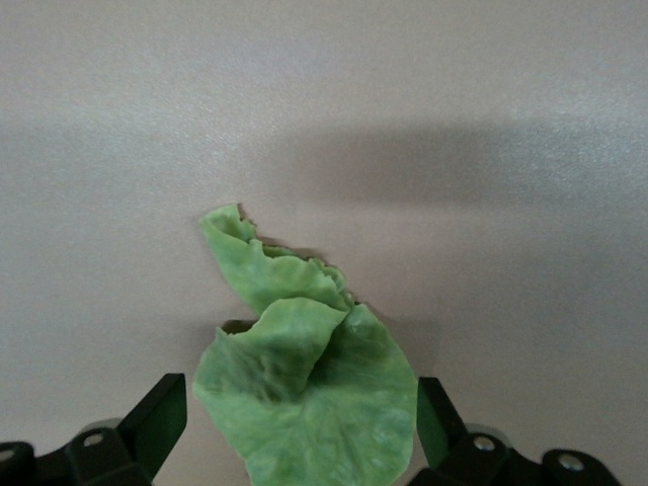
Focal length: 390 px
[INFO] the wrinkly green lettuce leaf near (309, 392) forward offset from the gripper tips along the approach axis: 0.6 inches
